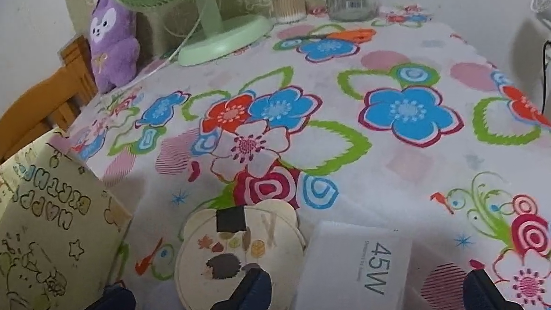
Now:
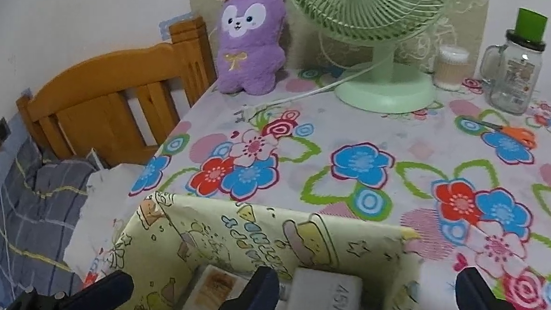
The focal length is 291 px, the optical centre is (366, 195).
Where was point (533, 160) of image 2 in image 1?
[357, 51]
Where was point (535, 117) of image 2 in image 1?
[389, 18]
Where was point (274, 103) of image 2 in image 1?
[128, 87]
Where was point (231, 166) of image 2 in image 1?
[82, 147]
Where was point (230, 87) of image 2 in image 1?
[104, 86]
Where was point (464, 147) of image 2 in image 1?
[269, 62]
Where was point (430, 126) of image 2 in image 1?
[244, 57]
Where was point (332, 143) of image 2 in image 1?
[150, 102]
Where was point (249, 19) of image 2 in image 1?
[104, 23]
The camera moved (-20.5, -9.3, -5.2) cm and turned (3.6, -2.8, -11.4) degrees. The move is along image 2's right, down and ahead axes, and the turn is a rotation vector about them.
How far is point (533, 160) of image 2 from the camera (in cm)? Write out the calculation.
In image 1: (357, 51)
Lens distortion: too large to triangulate
Depth by eye ≈ 36.8 cm
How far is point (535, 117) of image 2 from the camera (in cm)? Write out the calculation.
In image 1: (389, 18)
Lens distortion: too large to triangulate
Depth by eye ≈ 45.6 cm
